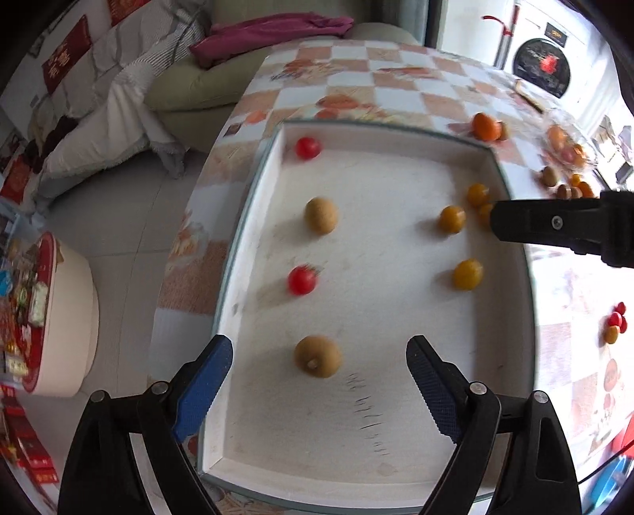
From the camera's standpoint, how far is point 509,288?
0.148m

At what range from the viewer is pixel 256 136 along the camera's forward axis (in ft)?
0.782

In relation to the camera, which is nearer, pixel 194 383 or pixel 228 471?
pixel 194 383

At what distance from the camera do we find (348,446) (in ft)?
0.415

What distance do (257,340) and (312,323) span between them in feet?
0.130

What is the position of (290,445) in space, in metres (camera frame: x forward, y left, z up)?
(0.130, 0.019, -0.114)

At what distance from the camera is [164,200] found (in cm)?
96.8

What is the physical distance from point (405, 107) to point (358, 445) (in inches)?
13.57

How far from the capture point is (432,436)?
0.123 m

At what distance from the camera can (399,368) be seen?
0.143m

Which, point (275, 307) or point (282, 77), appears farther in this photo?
point (282, 77)

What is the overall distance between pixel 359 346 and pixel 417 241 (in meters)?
0.089

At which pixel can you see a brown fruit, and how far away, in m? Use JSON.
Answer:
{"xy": [317, 355], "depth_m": 0.131}

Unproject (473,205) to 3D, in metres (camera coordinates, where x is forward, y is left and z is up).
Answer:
(0.178, -0.135, 0.057)

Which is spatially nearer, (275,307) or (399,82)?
(275,307)

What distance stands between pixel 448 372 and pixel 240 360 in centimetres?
13.1

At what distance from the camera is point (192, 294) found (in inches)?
7.03

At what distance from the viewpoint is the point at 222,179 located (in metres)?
0.219

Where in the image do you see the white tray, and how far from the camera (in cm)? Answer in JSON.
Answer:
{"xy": [253, 222], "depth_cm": 17.2}
